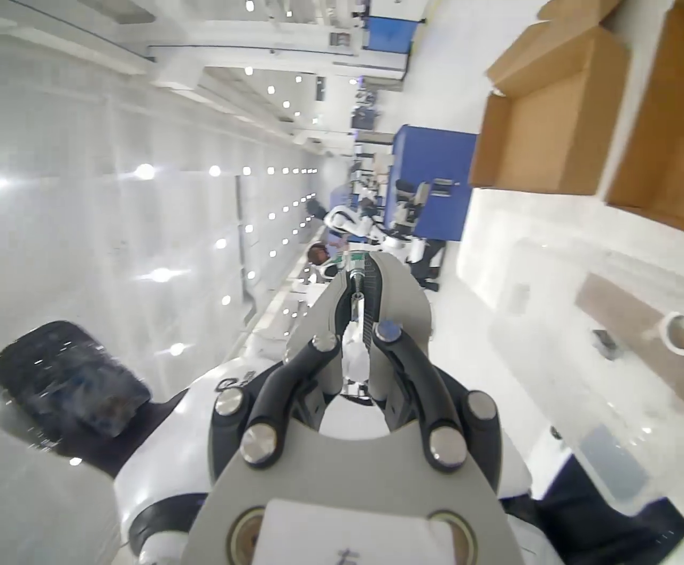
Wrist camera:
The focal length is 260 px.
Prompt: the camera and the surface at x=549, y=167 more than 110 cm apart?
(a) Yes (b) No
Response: (b)

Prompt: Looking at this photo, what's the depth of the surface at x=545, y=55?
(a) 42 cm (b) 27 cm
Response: (a)

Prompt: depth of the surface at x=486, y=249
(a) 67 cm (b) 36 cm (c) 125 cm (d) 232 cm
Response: (a)

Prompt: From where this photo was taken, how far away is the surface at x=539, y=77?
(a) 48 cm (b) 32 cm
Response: (a)

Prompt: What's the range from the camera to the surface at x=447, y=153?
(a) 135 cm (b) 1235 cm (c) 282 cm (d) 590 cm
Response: (a)

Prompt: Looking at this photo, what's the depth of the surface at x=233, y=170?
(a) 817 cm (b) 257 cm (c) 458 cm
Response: (c)

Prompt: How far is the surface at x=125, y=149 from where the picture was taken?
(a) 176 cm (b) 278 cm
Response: (b)

